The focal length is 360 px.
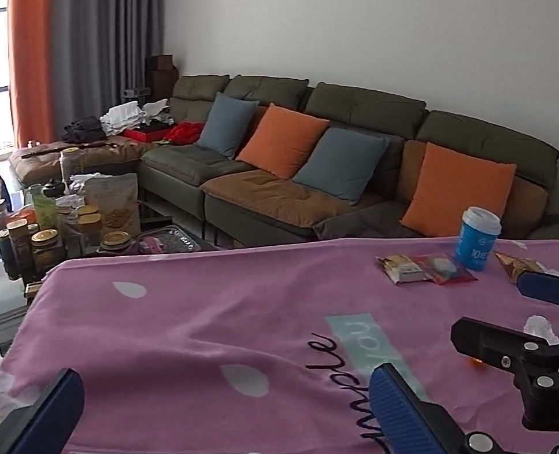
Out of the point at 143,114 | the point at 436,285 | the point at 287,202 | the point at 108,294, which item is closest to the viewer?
the point at 108,294

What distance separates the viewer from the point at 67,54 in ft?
9.09

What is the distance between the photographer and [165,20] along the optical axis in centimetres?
333.1

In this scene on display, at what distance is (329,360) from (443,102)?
184.1cm

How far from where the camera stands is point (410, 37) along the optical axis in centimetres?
171.9

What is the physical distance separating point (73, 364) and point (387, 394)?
0.22 metres

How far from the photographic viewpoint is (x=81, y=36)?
9.260ft

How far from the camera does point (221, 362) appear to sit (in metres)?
0.24

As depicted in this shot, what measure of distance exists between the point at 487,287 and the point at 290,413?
339 millimetres

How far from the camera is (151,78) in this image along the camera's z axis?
3.31 meters

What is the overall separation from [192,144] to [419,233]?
1.66 meters

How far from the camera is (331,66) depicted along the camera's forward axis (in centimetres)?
213.0

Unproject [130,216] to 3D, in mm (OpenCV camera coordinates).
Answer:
(-453, -41, 1022)

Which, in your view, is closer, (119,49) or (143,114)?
(143,114)

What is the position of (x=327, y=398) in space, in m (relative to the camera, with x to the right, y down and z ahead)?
(0.038, 0.122, 0.235)

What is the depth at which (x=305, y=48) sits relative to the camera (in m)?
2.23

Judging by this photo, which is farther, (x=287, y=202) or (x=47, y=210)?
(x=287, y=202)

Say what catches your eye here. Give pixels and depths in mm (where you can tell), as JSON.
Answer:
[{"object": "crumpled white tissue", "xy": [541, 329]}, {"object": "pink floral tablecloth", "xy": [199, 336], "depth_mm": 275}]
